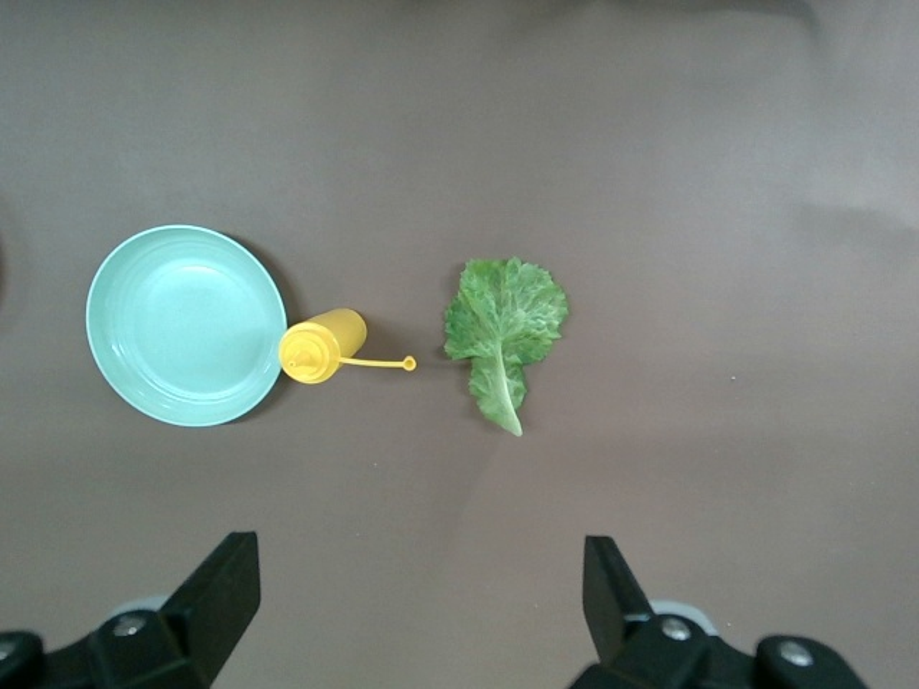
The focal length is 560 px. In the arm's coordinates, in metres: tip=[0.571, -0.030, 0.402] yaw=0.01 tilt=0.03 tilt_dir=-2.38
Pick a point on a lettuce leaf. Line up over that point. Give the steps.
Lettuce leaf: pixel (506, 315)
Going straight down, the gripper lands at: (457, 353)
Offset right in the image: about 0.048 m
Offset up in the image: about 0.038 m
Image right, in the arm's axes = (cos(yaw), sin(yaw)) = (cos(0.01), sin(0.01)) = (1.000, 0.010)
Image up, in the arm's axes = (-sin(yaw), cos(yaw)) = (-0.010, 1.000)
Move = offset right * image right + offset up * image up = 0.048 * (1.000, 0.010) + 0.038 * (-0.010, 1.000) = (0.048, 0.038) m
Goal = tip + move = (0.571, -0.030) + (0.048, 0.038) = (0.619, 0.008) m
Length of the move = sqrt(0.048^2 + 0.038^2) = 0.061 m
Already lined up (within 0.02 m)? 0.061 >= 0.02, so no
